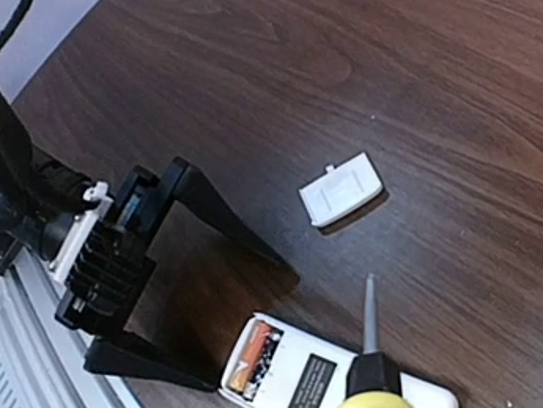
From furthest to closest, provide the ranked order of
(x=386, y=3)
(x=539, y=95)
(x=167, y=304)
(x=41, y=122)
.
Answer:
(x=41, y=122) > (x=386, y=3) > (x=167, y=304) > (x=539, y=95)

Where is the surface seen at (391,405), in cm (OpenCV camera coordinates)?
(2.2, 3.9, 9.6)

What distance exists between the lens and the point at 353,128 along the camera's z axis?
352 millimetres

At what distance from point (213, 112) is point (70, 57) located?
29.7cm

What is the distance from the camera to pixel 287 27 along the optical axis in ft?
1.424

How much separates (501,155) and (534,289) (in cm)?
8.5

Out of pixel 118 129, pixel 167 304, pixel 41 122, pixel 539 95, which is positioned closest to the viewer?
pixel 539 95

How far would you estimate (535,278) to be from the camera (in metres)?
0.251

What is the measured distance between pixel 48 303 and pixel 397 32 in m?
0.359

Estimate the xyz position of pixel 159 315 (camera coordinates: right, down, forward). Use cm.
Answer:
(-7.9, 7.7, 36.4)

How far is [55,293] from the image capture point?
1.429ft

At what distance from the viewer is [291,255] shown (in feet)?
1.088

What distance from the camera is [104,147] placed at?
0.484 meters

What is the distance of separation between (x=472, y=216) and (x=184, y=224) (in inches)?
8.07

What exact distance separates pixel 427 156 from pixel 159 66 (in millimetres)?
293

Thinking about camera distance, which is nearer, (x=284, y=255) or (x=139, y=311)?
(x=284, y=255)

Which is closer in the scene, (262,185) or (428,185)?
(428,185)

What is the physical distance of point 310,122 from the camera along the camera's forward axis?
14.68 inches

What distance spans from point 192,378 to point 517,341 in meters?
0.182

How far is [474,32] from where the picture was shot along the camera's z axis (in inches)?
13.38

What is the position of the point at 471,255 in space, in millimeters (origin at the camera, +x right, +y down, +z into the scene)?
(108, 28, 274)

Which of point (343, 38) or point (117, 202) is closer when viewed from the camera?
point (117, 202)

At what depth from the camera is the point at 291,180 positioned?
0.358m
